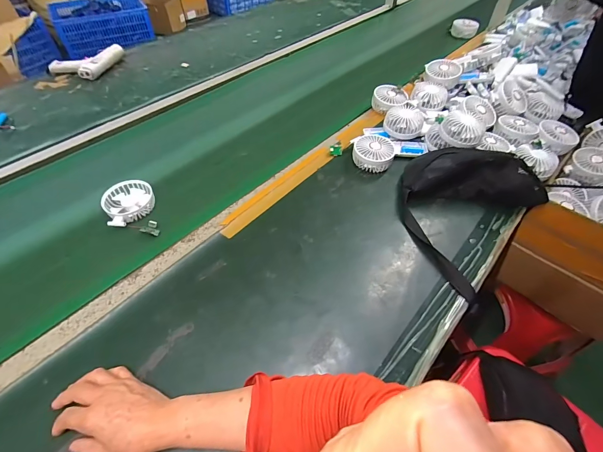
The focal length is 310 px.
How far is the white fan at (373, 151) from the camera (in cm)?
68.0
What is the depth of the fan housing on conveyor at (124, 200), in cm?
60.7
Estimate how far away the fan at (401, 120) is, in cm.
72.6
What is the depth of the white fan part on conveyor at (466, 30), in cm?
110.2
